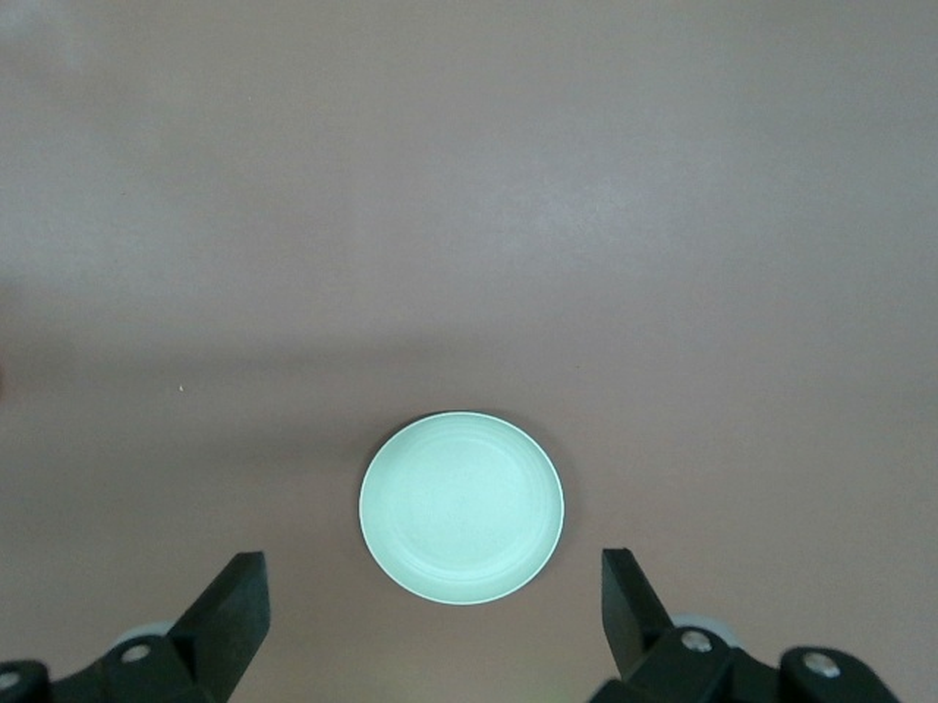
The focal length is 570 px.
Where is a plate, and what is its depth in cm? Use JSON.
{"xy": [460, 506], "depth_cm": 63.8}
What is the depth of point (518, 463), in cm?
62.9
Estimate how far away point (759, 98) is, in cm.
56.9
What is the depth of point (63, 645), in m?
0.676
